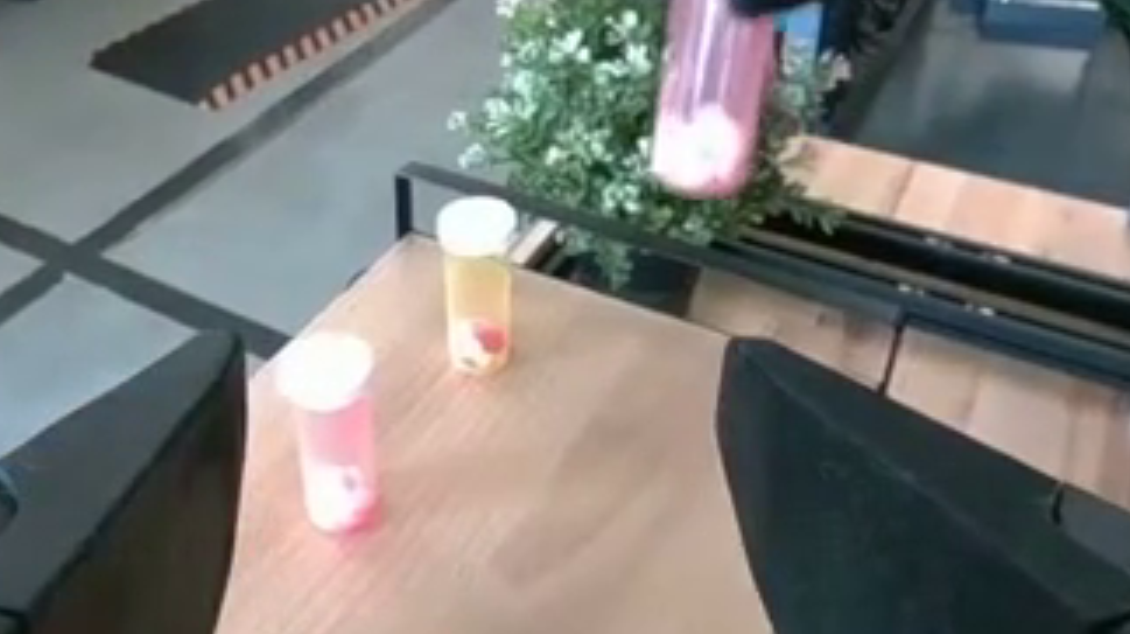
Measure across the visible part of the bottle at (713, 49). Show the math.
Physical size ~ 2.2 cm
Edges: (667, 46), (775, 55)
Size in the image = sqrt((775 - 667)**2 + (55 - 46)**2) = 108 px
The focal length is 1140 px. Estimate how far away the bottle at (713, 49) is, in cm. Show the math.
Depth = focal length * physical size / size in the image = 1140 * 2.2 / 108 = 23.2 cm
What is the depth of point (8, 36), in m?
3.035
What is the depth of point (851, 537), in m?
0.082
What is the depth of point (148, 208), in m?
2.293
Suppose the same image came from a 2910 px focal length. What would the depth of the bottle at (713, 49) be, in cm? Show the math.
Depth = focal length * physical size / size in the image = 2910 * 2.2 / 108 = 59.3 cm
